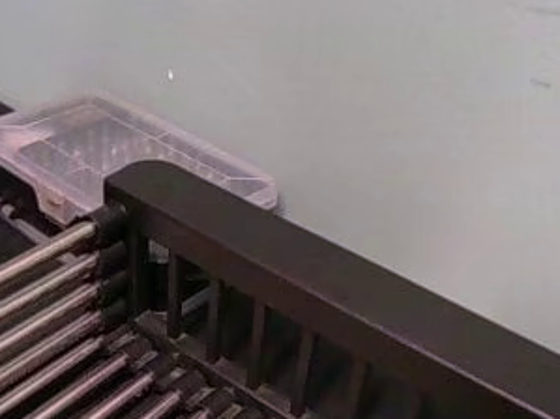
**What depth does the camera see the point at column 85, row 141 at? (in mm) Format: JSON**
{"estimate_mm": 414}

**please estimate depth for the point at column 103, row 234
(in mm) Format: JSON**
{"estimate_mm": 300}

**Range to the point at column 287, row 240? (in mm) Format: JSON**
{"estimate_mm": 283}

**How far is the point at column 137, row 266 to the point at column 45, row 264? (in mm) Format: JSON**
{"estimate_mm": 48}

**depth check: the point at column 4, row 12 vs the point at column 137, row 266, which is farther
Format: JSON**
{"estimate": "point at column 4, row 12"}

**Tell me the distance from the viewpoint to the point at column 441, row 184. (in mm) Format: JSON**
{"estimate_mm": 343}

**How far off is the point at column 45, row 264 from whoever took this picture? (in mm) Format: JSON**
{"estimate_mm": 283}

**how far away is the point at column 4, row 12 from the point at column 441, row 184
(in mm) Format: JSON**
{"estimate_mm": 349}

